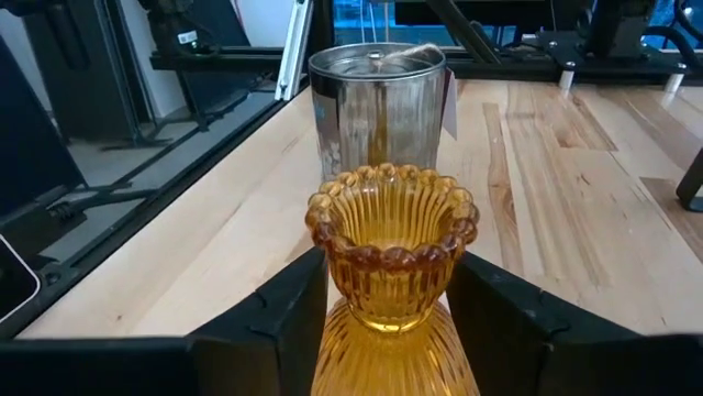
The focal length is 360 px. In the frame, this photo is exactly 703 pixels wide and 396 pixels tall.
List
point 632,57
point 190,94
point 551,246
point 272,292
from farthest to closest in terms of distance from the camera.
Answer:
point 190,94 → point 632,57 → point 551,246 → point 272,292

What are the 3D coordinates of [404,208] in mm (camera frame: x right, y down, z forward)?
(13, 3, 101)

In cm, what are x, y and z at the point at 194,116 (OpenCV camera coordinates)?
(-107.7, -53.9, 234.3)

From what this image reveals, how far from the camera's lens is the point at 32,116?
1510 millimetres

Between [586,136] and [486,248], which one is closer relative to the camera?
[486,248]

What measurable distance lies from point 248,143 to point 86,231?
14.7 cm

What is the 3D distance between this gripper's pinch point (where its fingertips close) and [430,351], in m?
0.028

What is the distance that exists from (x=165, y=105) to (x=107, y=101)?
33.1cm

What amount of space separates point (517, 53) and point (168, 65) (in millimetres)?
490

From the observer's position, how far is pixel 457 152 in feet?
0.971

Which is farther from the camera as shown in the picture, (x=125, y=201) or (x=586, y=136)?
(x=586, y=136)

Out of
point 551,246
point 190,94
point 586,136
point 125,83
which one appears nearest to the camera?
point 551,246

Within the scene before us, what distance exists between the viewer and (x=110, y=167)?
1.864 meters

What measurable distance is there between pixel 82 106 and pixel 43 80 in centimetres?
21.6

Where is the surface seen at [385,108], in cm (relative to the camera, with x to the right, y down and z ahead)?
(1.3, -4.5, 17.8)

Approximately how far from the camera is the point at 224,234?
21.9 cm

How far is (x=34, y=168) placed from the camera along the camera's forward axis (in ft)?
4.997

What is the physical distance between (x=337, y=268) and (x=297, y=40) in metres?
0.419

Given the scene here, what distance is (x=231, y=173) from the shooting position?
0.917 feet

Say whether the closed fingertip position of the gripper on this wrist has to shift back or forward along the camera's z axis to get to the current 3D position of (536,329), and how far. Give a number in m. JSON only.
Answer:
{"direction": "back", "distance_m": 0.048}

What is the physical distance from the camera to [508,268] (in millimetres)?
186

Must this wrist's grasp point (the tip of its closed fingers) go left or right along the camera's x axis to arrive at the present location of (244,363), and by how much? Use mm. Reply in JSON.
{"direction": "left", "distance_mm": 25}

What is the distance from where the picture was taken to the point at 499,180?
25.8 cm

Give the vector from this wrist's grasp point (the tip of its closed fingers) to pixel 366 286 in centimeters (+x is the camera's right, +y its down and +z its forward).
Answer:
(-0.9, 0.1, -2.9)

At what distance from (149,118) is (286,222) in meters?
2.332

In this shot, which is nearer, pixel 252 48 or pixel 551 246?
pixel 551 246

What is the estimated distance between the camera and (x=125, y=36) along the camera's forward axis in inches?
74.69
